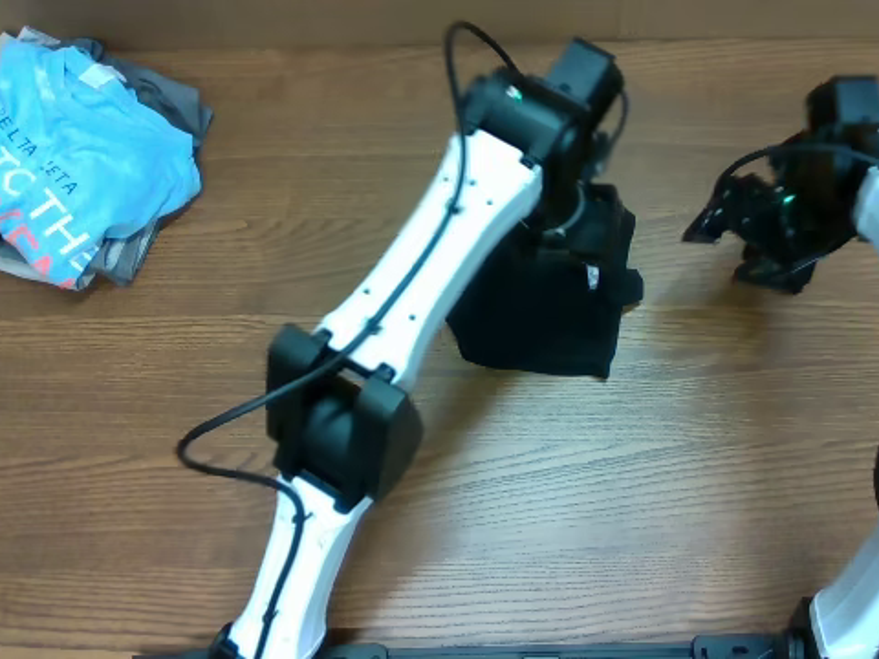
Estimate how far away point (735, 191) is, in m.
0.78
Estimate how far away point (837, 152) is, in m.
0.62
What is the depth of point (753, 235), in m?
0.76
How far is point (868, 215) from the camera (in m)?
0.60
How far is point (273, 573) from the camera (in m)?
0.62
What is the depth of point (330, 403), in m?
0.56
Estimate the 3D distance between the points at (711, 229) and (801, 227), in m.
0.08
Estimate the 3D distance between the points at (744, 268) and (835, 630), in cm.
36.8
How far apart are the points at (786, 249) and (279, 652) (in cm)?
54.8
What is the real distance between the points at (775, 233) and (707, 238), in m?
0.06
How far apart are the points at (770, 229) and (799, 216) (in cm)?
3.6
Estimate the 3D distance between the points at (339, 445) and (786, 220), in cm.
43.7
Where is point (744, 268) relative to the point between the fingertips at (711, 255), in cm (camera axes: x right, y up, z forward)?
3.5, -1.3, 0.2
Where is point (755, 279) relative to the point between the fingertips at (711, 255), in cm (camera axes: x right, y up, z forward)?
3.8, -2.6, -2.4
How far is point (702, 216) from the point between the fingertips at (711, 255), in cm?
5.5
